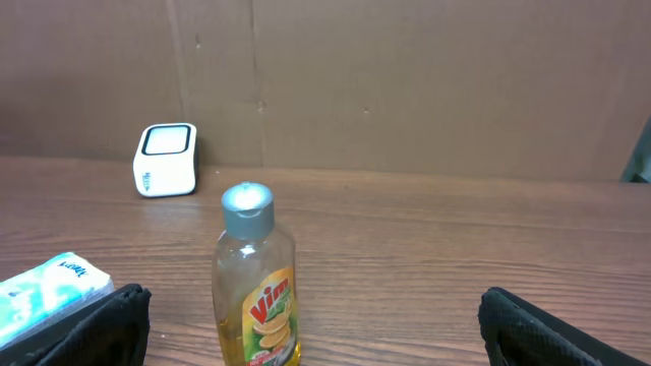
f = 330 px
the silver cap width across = 0.03 m
